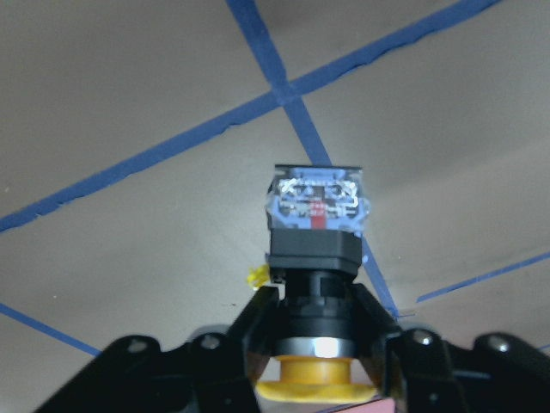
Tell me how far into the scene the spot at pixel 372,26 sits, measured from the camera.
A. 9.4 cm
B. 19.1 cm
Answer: B.
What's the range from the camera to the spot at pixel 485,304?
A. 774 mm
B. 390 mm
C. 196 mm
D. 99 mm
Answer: B.
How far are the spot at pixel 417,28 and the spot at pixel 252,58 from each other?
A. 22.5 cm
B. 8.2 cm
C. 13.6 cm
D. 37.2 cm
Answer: B.
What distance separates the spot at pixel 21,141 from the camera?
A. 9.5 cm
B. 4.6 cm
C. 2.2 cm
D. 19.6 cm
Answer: D.
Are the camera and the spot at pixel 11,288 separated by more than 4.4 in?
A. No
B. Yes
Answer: B.
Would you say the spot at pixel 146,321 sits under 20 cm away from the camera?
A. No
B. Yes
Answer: A.
